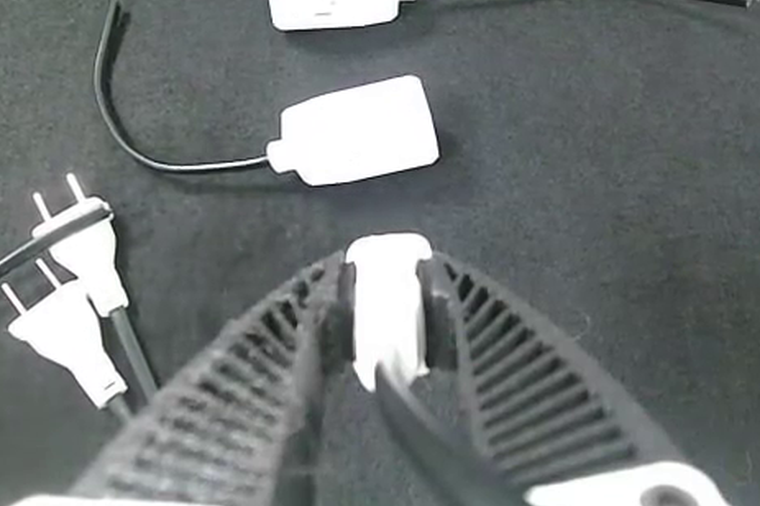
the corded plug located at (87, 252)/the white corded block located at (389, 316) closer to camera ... the white corded block
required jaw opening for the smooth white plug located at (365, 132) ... 3.0 cm
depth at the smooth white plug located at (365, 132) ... 23.9 cm
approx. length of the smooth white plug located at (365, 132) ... 5.5 cm
